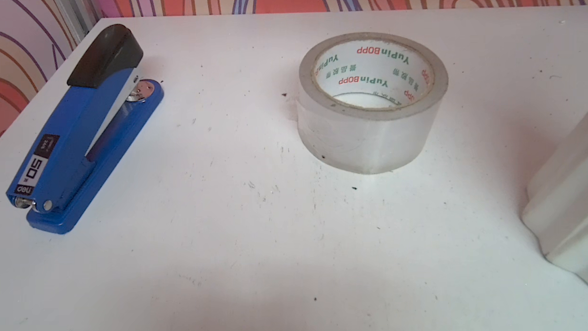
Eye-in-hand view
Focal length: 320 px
the stapler at <106, 107> actual length: 5.7 in
the stapler at <106, 107> depth: 9.2 in
